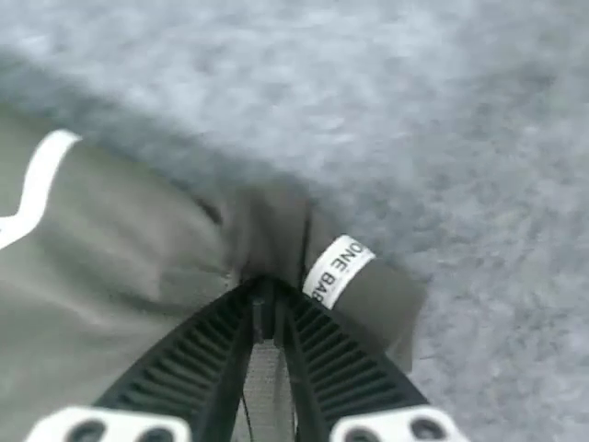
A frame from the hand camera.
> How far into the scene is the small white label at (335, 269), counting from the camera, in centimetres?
11.9 centimetres
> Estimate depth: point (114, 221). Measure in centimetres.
11.8 centimetres
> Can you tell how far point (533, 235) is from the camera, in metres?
0.124 metres
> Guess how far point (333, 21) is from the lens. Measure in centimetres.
10.5 centimetres
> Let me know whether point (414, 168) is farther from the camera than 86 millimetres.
yes
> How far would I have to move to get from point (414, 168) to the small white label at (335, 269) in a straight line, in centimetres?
3.6 centimetres
